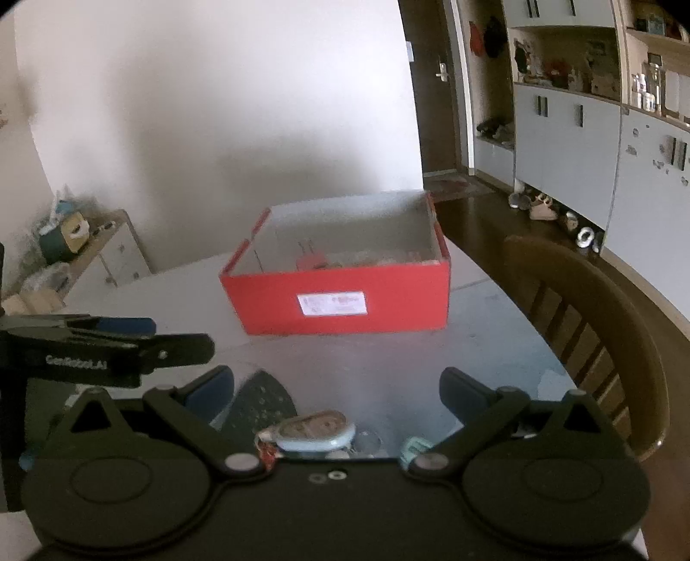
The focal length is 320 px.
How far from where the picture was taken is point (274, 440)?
0.933 ft

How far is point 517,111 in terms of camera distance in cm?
178.8

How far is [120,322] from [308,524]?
0.24 meters

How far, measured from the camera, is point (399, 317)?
376 millimetres

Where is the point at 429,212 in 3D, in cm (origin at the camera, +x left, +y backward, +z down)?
(-13.4, -45.1, -12.0)

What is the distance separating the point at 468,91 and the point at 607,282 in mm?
2686

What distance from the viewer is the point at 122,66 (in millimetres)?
757

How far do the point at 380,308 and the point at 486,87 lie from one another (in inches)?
113.48

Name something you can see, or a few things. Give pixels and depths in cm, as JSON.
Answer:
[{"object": "light blue oval case", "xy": [315, 433], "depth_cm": 27.8}, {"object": "wooden chair", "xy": [586, 311], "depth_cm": 37.6}, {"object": "red cardboard box", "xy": [340, 302], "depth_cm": 37.0}]

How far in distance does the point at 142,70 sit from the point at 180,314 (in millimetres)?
1010

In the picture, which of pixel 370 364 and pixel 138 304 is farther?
pixel 138 304

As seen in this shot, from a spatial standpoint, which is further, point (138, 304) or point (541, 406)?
point (138, 304)

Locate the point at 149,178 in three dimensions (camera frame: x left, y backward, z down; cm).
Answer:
(74.9, -105.0, -45.7)

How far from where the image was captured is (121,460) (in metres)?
0.05

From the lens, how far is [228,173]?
1125mm

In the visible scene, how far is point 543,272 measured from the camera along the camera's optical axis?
455mm

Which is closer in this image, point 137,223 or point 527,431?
point 527,431

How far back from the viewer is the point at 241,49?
0.85 meters
